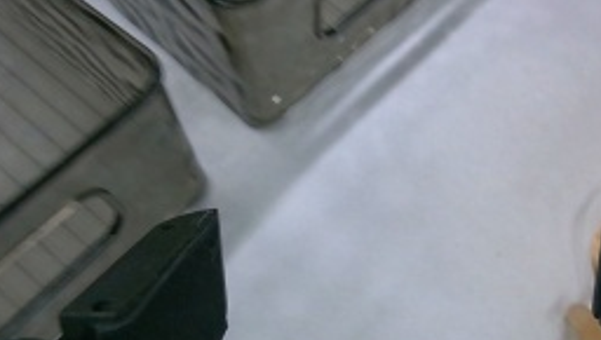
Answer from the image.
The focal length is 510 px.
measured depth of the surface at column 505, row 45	236 mm
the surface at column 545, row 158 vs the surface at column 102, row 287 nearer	the surface at column 102, row 287
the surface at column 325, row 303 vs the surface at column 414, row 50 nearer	the surface at column 325, row 303
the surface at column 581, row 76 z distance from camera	227 mm
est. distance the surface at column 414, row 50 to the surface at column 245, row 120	85 mm
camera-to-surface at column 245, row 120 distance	223 mm
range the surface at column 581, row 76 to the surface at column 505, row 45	38 mm
